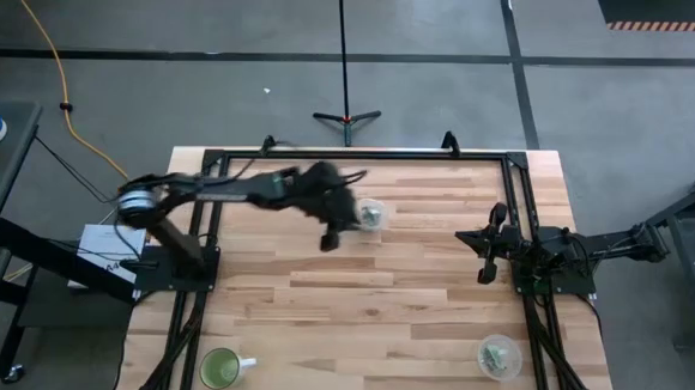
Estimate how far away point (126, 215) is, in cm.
67.4
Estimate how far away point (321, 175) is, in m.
0.77
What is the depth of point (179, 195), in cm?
67.5
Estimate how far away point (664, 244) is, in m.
0.90
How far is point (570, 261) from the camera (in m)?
0.83
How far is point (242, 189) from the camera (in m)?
0.74
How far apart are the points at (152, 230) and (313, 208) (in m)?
0.33
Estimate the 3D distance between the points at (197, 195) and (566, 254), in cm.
77.0
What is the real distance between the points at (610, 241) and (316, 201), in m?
0.67
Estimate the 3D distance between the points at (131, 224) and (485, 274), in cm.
71.1
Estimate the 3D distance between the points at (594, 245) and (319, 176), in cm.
63.7
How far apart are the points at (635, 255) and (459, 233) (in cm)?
43.9
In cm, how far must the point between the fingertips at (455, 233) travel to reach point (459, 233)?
0.9
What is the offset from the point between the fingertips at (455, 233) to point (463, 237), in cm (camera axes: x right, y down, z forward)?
1.4, 0.8, -1.2
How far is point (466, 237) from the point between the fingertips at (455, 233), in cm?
2.7
